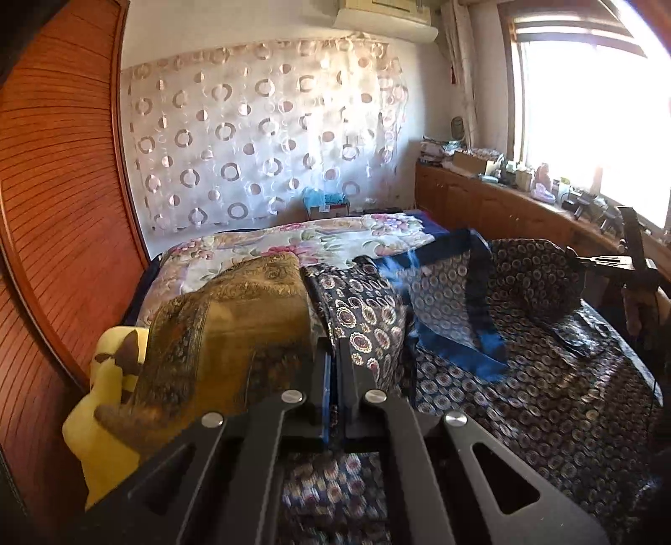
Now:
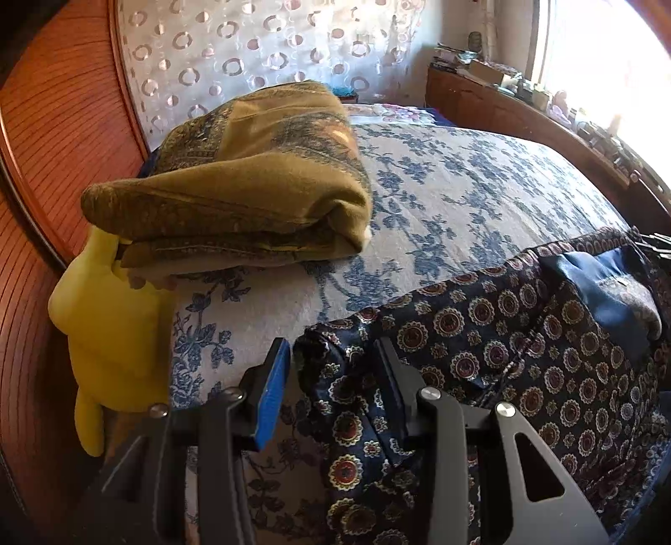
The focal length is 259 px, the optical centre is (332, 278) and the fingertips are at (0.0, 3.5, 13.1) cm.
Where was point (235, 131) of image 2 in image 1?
[210, 352]
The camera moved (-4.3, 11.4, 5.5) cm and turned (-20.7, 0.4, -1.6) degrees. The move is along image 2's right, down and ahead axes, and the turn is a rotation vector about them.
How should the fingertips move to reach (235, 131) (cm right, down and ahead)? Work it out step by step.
Same point in image 1: (210, 352)
Lens distortion: too large to triangulate
Depth ≈ 17.8 cm
Right of the camera ≈ -8.1 cm
Down from the camera ≈ -12.2 cm
Offset = (right, down, depth) - fingertips = (-8.1, -12.2, 17.8) - (0.0, 3.5, 13.1) = (-8.1, -15.7, 4.7) cm
Would closing now pinch that exact spot? no
